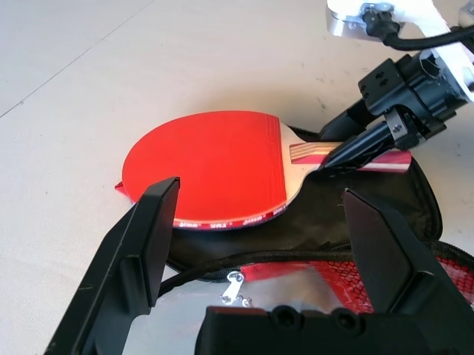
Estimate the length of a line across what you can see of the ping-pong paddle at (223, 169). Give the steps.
True span ~ 17.9 cm
Opposite edges: (122, 176), (320, 163)
Span in the image = sqrt((320 - 122)**2 + (176 - 163)**2) = 198 px
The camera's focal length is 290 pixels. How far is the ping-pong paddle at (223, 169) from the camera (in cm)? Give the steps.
Distance from the camera = focal length * true span / span in the image = 290 * 17.9 / 198 = 26.2 cm
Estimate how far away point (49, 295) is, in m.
0.250
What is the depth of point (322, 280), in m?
0.236
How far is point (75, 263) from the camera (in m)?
0.264
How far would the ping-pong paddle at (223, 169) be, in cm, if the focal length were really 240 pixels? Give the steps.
Distance from the camera = focal length * true span / span in the image = 240 * 17.9 / 198 = 21.7 cm
